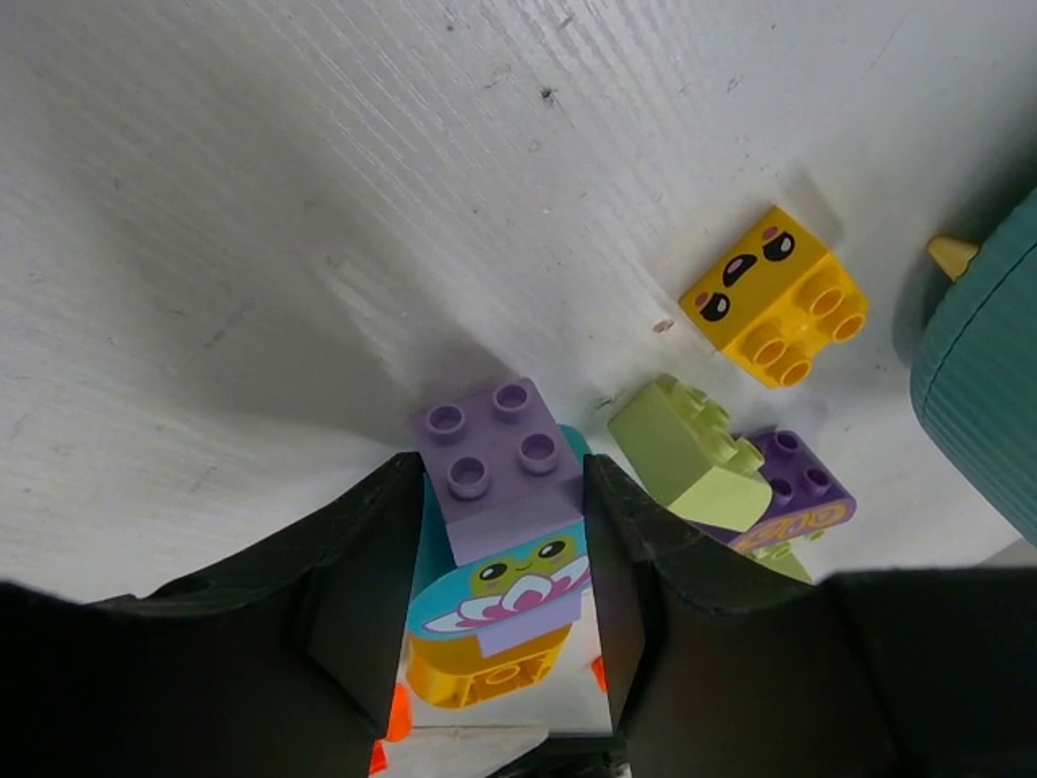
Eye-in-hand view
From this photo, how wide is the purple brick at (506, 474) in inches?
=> 1.2 inches
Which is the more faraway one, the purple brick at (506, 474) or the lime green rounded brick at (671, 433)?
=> the lime green rounded brick
